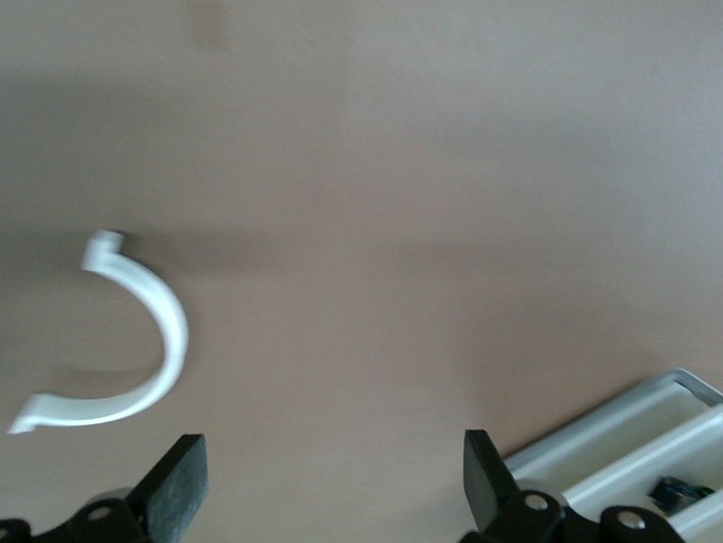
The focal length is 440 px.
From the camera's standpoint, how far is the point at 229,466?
1.528 feet

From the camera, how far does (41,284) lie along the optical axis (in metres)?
0.34

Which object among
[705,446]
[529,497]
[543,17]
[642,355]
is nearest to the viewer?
[529,497]

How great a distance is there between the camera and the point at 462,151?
371 millimetres

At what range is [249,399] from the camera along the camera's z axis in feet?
1.42

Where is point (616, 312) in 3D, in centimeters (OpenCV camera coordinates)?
(28.6, 4.1, 49.5)

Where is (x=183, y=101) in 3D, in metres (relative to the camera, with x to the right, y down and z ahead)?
(-0.128, -0.124, 0.307)

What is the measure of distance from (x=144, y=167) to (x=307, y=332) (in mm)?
195

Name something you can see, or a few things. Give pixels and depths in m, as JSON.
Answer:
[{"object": "cabinet", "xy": [610, 447], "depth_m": 0.538}]

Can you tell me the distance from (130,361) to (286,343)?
5.41 inches

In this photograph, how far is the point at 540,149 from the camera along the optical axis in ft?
1.27

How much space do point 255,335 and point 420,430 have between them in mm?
232

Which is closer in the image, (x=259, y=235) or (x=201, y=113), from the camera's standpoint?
(x=201, y=113)

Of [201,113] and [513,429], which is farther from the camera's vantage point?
[513,429]

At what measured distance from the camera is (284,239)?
369 mm

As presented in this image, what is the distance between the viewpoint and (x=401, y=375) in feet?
1.52

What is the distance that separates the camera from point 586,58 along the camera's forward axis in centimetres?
36.0

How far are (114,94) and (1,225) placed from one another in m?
0.13
